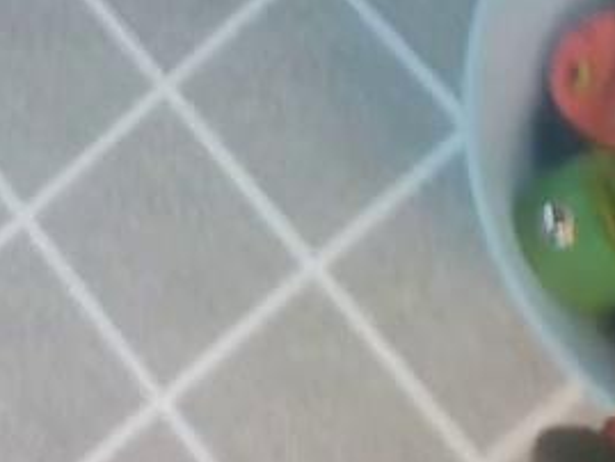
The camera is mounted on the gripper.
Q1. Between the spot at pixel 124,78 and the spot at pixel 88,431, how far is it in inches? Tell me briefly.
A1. It's about 2.8 inches.

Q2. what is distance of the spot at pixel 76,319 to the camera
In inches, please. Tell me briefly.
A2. That's 10.5 inches.

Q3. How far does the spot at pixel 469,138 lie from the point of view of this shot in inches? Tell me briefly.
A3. The camera is 8.1 inches from the spot at pixel 469,138.

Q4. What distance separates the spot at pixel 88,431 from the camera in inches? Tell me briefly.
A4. 10.3 inches.

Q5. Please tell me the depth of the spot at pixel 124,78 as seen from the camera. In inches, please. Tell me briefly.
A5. 10.8 inches.

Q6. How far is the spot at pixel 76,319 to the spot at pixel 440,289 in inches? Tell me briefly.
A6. I'd say 2.8 inches.

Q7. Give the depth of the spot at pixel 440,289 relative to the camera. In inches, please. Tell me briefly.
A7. It's roughly 9.9 inches from the lens.

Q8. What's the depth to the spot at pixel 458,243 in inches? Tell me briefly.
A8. I'd say 9.9 inches.

